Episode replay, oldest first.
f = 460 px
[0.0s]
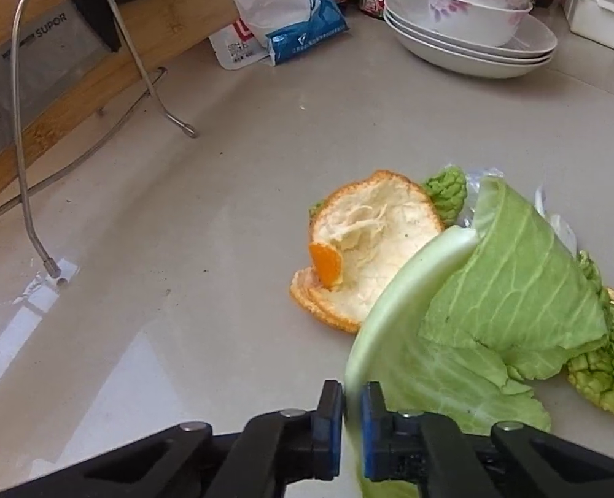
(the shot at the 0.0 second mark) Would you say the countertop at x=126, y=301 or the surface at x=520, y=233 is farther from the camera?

countertop at x=126, y=301

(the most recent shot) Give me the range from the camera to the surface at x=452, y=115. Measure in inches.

13.6

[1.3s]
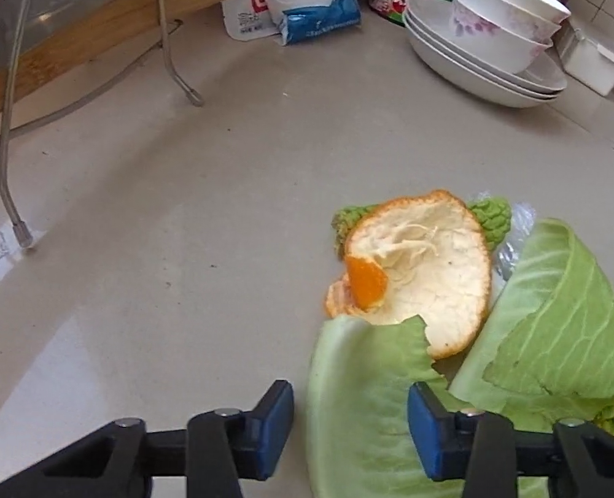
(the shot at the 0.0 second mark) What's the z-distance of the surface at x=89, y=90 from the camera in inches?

9.5

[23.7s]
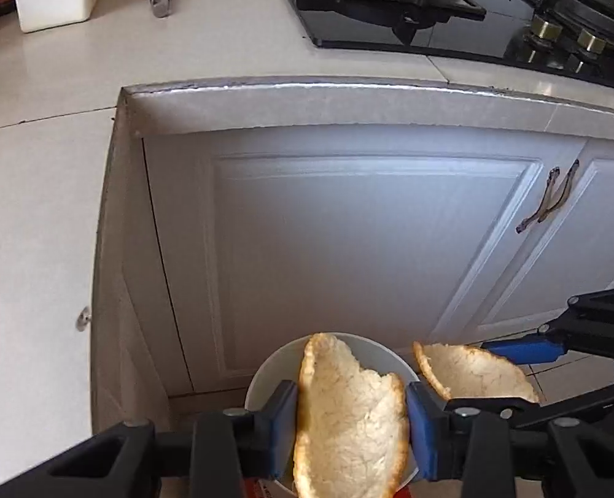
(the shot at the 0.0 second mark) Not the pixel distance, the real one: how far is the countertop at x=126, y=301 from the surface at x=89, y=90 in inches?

5.1

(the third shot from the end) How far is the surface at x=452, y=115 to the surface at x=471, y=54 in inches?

2.7

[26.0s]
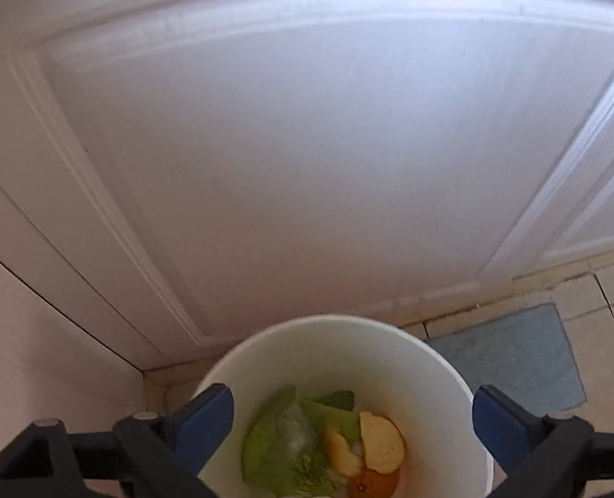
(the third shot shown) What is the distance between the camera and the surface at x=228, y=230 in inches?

22.6

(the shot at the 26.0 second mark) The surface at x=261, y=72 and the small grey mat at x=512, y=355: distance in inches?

30.2

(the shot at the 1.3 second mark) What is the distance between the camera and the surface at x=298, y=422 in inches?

6.4

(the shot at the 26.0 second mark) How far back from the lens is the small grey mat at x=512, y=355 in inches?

32.1

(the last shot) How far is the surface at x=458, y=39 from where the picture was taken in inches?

10.2

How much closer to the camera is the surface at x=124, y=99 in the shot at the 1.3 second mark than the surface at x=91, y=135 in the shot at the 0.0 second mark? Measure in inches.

2.4

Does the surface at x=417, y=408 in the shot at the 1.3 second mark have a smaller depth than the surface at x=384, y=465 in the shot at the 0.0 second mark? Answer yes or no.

No.

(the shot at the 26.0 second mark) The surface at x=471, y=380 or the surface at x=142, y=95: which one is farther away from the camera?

surface at x=471, y=380

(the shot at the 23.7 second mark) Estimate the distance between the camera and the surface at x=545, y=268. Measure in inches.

33.5

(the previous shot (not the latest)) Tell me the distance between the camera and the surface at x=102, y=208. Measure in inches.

9.9

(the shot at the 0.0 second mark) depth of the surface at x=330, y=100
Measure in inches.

13.9

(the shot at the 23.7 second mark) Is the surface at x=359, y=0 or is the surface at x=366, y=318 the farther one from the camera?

surface at x=366, y=318

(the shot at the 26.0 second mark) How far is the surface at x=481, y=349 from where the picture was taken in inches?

32.2

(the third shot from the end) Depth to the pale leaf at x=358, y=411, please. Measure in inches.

5.6

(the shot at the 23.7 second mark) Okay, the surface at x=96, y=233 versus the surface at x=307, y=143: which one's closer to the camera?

surface at x=96, y=233

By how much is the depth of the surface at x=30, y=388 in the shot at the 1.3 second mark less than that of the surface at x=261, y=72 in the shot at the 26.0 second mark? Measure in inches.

4.7

